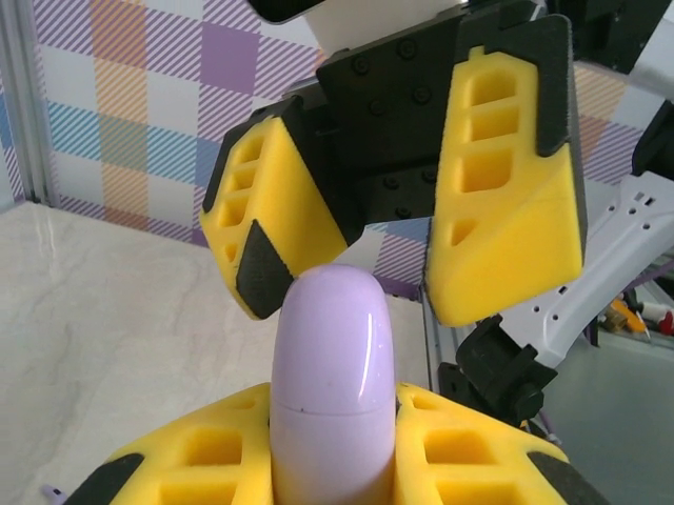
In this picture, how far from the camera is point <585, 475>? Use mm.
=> About 478mm
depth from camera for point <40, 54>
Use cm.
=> About 66.2cm
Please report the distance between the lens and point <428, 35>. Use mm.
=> About 122mm
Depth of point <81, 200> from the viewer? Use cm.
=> About 78.7cm
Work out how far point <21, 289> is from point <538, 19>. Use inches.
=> About 25.1in
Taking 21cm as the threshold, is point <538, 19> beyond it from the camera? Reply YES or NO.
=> NO
